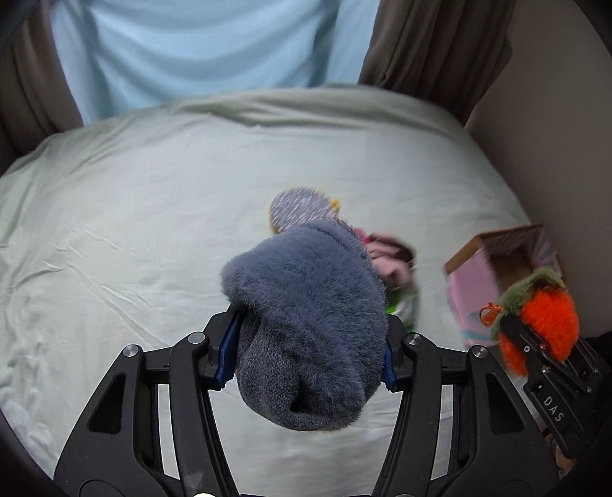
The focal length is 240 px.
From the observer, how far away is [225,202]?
366 millimetres

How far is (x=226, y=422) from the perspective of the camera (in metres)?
0.203

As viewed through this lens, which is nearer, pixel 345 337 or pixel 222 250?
pixel 345 337

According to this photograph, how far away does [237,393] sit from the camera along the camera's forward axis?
226 millimetres

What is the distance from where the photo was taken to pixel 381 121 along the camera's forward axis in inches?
22.00

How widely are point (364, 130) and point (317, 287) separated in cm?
55.3

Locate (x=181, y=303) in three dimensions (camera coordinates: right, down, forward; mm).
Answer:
(-163, 84, 272)

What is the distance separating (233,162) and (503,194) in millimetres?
713

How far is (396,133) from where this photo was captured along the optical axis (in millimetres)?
548

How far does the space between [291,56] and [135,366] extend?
3.093 ft

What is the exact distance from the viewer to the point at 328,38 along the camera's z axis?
24.68 inches

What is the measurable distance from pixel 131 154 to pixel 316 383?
1.879 feet

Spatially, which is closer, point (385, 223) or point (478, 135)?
point (385, 223)

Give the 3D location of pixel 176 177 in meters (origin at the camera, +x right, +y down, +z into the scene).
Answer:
(-0.239, -0.115, 0.380)

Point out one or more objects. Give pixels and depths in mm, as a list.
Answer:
- pale green bedsheet (134, 237): 306 mm
- pink bow (390, 260): 278 mm
- green packet (406, 306): 271 mm
- grey-blue fuzzy slipper sock (306, 317): 74 mm

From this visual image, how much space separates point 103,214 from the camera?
315 mm

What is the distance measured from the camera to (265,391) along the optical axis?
0.224 feet

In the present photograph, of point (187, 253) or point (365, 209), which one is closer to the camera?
point (187, 253)
